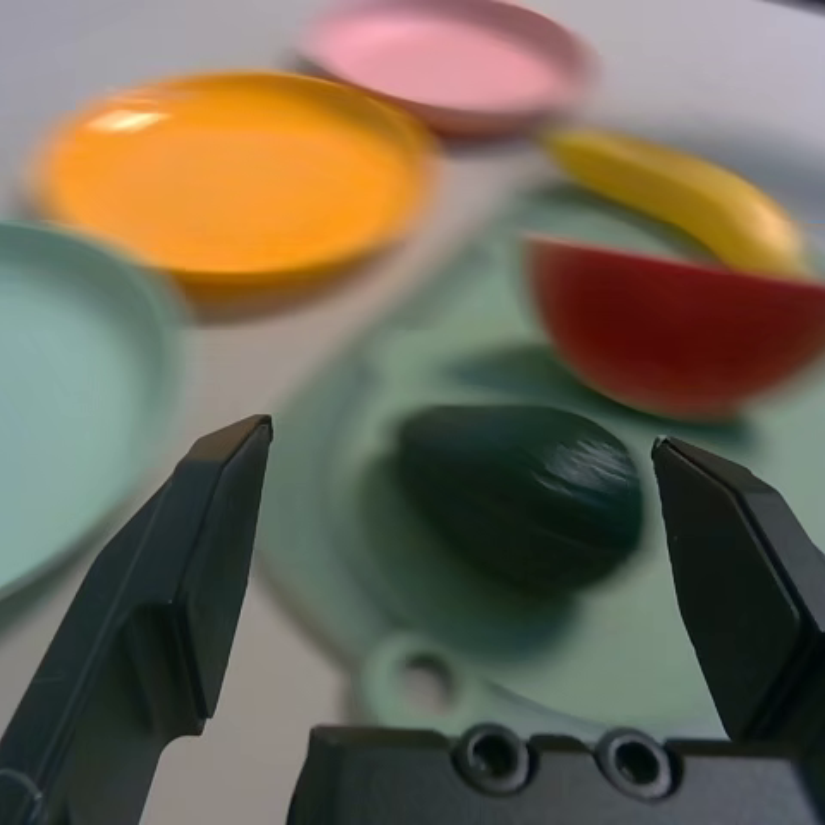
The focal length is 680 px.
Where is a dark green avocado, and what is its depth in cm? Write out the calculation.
Location: (530, 490)
Opposite edges: (409, 500), (641, 500)
Span in the image = 641 - 409 = 232 px
Real span ~ 7.0 cm
Depth = focal length * real span / span in the image = 680 * 7.0 / 232 = 20.5 cm
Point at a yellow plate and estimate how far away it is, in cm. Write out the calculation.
Location: (236, 179)
Opposite edges: (36, 180), (428, 180)
Span in the image = 428 - 36 = 392 px
Real span ~ 20.5 cm
Depth = focal length * real span / span in the image = 680 * 20.5 / 392 = 35.6 cm
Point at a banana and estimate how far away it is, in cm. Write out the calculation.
Location: (652, 179)
Opposite edges: (569, 130), (805, 261)
Span in the image = sqrt((805 - 569)**2 + (261 - 130)**2) = 270 px
Real span ~ 14.5 cm
Depth = focal length * real span / span in the image = 680 * 14.5 / 270 = 36.5 cm
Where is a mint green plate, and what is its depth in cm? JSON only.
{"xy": [18, 351], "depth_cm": 29.0}
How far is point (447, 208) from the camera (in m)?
0.383
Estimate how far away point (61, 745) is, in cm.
6.3
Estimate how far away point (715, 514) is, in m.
0.102
